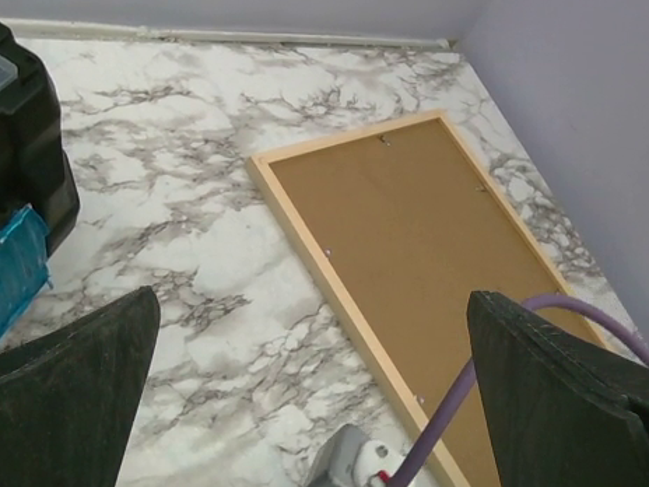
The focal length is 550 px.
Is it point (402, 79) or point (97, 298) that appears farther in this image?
point (402, 79)

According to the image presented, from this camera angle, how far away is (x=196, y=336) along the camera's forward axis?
1.575 ft

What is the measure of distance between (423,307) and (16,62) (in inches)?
17.43

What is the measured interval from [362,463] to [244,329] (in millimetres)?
275

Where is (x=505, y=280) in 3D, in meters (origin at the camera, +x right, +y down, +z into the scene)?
(0.227, 0.046, 0.681)

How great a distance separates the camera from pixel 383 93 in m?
0.77

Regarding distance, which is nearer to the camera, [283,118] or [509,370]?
[509,370]

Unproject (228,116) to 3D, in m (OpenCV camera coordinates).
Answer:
(-0.108, -0.143, 0.620)

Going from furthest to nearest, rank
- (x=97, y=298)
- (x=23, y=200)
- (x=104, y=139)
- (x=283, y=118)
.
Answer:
(x=283, y=118), (x=104, y=139), (x=97, y=298), (x=23, y=200)

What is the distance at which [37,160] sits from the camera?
0.31 meters

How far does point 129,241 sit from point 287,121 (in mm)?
256

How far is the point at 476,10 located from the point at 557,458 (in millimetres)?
938

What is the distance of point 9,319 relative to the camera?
347mm

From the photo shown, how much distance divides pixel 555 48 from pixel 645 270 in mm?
361

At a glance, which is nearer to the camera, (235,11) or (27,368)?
(27,368)

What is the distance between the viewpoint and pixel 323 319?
546 mm

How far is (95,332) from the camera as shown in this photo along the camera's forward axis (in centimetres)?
11.2

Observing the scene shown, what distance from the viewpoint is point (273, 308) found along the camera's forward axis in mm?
527

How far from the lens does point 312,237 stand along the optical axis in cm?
56.8

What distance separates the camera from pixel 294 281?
0.55m

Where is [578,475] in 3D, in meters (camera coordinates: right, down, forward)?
(0.040, 0.036, 0.084)

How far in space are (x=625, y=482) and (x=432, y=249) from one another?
0.58 meters

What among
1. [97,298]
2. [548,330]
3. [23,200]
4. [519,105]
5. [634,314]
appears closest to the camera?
[548,330]
